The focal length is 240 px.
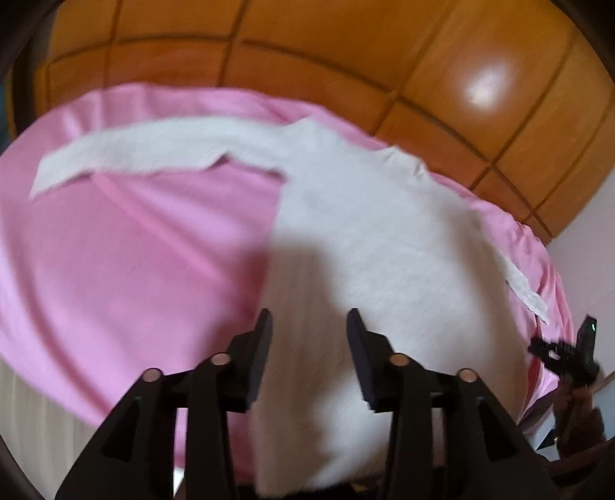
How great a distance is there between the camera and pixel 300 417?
0.158 metres

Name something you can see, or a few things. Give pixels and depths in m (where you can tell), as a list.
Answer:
- wooden panels [308, 50]
- pink sheet [135, 250]: 0.179 m
- white garment [377, 231]: 0.283 m

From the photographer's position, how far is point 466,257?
0.330 metres

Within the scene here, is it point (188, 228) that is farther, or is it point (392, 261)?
point (392, 261)

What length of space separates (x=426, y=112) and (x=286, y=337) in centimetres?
61.5

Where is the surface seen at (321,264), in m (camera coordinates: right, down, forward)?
(0.014, 0.008, 0.242)

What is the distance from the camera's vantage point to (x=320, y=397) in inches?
6.80

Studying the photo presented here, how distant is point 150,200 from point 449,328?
1.259ft

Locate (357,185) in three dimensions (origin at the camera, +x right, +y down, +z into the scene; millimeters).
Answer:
(70, -101, 321)

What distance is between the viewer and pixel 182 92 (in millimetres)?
382

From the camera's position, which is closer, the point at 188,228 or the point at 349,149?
the point at 188,228

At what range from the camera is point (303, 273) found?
0.230m

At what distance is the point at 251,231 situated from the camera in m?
0.247

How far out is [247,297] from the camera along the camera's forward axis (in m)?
0.202

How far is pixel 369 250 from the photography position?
0.264m

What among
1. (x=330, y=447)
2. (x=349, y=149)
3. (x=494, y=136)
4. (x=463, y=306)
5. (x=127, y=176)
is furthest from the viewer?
(x=494, y=136)

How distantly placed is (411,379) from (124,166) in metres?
0.350

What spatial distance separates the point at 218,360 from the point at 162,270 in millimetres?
149
